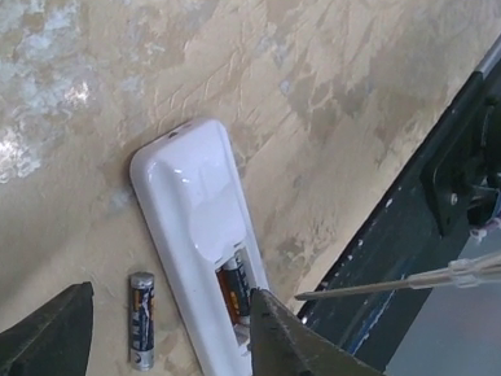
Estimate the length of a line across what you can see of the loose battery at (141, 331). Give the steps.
Real span ~ 4.3 cm
Endpoints: (141, 272), (141, 370)
Span in pixels = 370 - 272 = 98 px
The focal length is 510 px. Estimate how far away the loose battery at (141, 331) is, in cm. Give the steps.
Depth = focal length * real span / span in pixels = 510 * 4.3 / 98 = 22.4 cm
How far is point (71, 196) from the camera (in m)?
0.191
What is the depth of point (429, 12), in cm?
35.9
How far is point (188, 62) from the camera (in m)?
0.219
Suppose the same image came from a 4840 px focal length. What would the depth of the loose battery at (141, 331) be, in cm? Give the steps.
Depth = focal length * real span / span in pixels = 4840 * 4.3 / 98 = 212.4 cm
